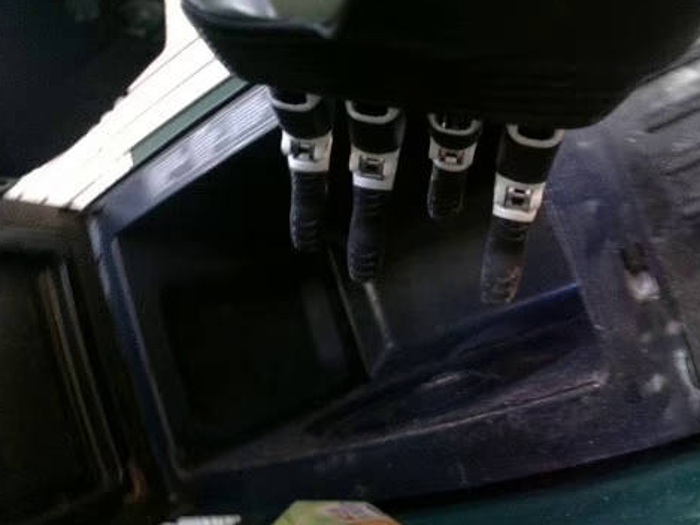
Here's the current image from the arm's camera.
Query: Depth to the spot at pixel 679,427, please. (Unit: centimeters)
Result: 20.3 centimeters.
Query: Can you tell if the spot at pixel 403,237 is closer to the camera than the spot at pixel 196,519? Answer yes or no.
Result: No.
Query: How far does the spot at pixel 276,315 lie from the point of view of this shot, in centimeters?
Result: 52.5 centimeters.
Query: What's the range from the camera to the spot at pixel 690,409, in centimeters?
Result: 20.0 centimeters.
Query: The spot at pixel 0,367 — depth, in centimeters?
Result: 29.0 centimeters.
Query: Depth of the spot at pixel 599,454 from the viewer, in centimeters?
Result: 22.3 centimeters.
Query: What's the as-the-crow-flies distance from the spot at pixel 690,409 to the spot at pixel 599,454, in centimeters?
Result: 4.6 centimeters.
